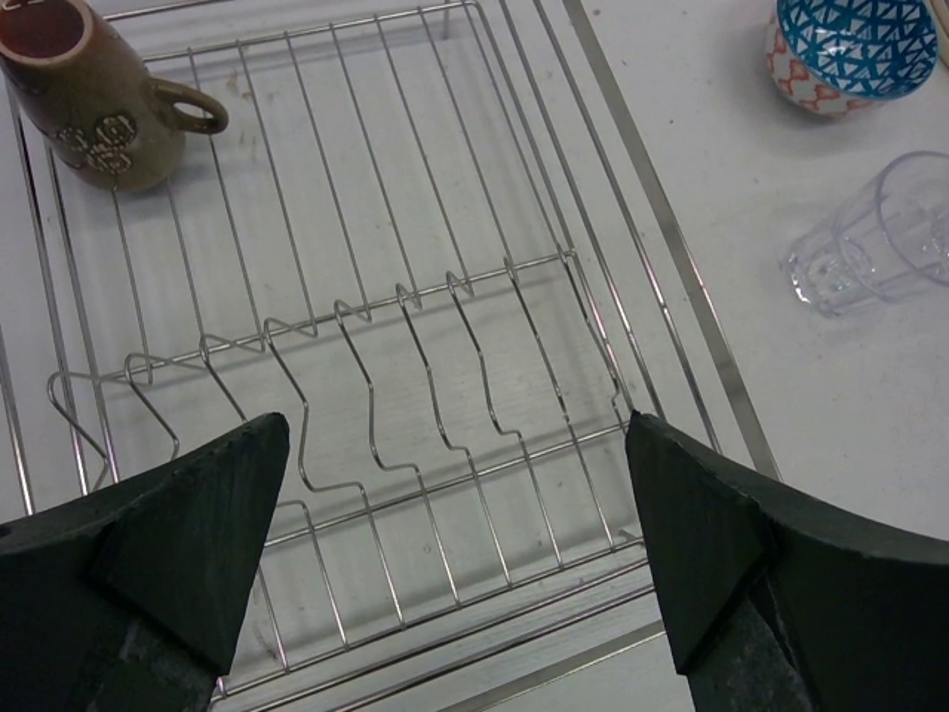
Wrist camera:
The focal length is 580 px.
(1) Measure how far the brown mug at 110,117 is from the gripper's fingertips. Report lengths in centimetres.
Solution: Approx. 26.1 centimetres
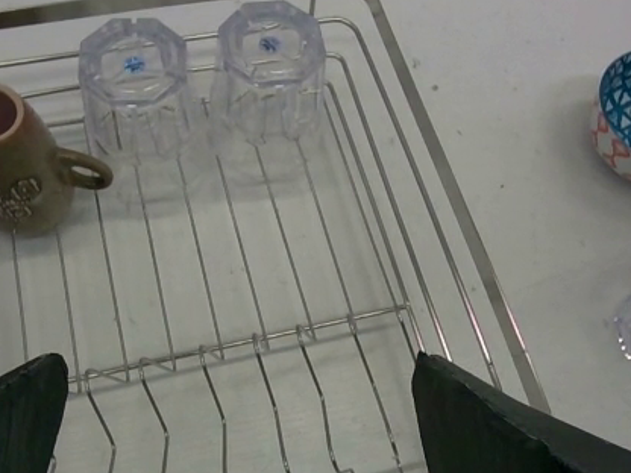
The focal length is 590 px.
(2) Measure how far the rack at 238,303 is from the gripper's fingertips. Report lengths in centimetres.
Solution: Approx. 27.0 centimetres
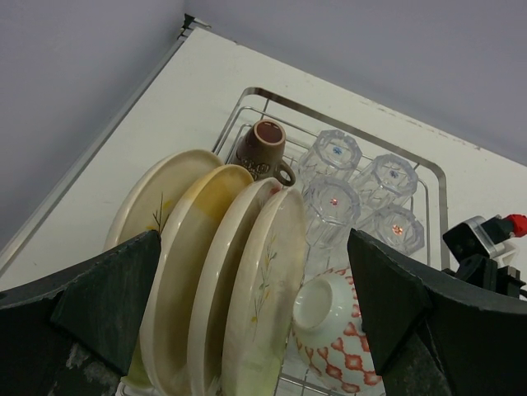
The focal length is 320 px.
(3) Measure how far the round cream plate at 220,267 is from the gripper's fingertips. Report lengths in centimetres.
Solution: Approx. 5.9 centimetres
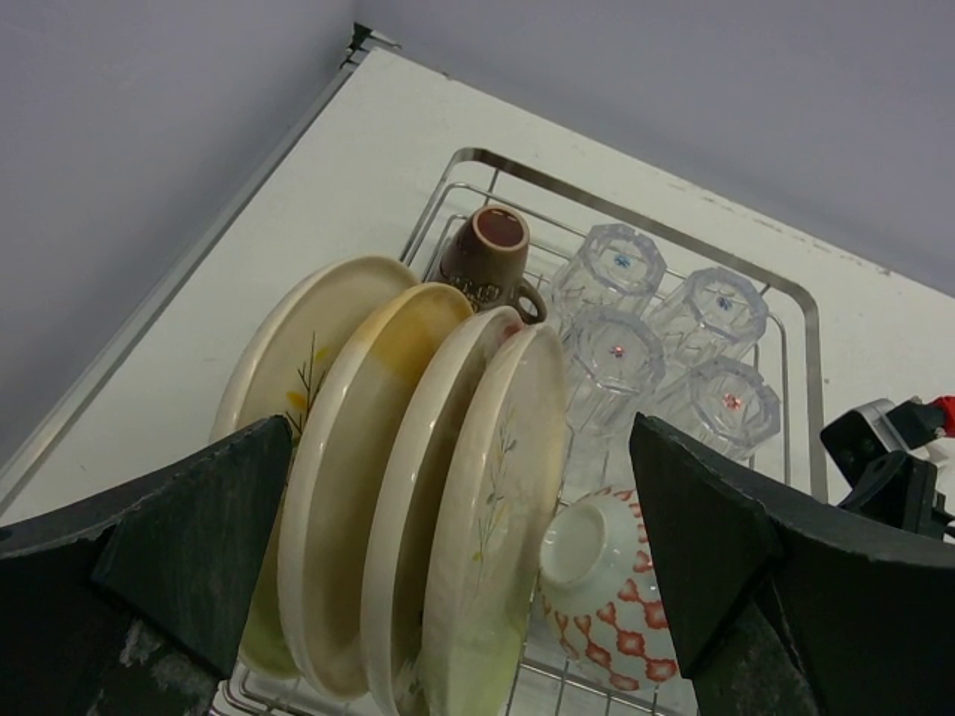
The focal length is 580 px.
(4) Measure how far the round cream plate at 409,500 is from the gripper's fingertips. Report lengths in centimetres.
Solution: Approx. 6.2 centimetres
